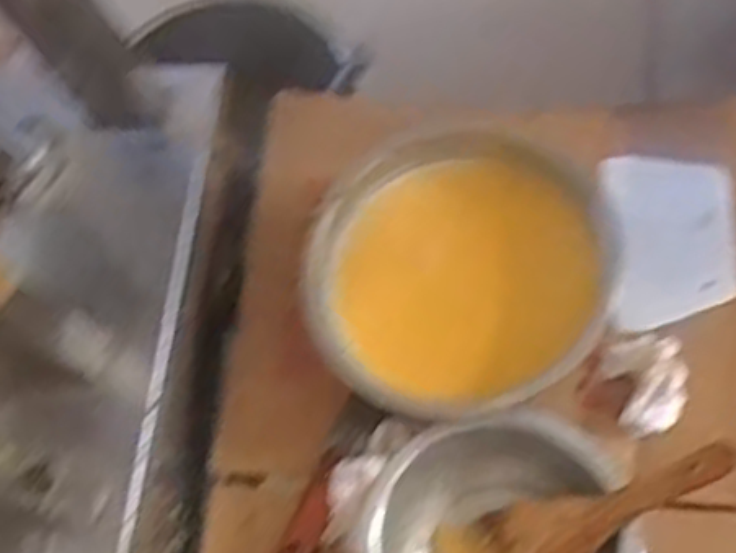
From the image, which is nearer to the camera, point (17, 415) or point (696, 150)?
point (17, 415)

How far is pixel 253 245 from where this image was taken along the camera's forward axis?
3.024 feet

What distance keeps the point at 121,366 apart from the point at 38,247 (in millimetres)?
126

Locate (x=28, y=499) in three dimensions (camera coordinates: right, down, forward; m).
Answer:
(-0.226, 0.150, 0.712)

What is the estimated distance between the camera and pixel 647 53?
1.933 metres

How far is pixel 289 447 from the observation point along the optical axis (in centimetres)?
83.0

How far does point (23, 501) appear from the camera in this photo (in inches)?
27.97

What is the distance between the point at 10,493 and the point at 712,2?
151.3cm

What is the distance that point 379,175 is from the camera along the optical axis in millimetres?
829

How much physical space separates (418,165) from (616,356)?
0.213 m

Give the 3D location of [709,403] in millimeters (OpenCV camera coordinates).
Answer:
(254, 95, 763)

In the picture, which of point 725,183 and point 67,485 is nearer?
point 67,485

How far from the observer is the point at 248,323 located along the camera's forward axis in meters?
0.882

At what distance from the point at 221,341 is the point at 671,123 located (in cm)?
41.5

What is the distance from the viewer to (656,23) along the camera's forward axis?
1.884 m

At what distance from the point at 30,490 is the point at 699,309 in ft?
1.643

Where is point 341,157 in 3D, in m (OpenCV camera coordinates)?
(-0.022, -0.101, 0.910)

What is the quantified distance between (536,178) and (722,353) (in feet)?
0.639

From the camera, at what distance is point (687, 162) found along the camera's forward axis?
33.72 inches

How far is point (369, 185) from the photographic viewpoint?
0.829 m
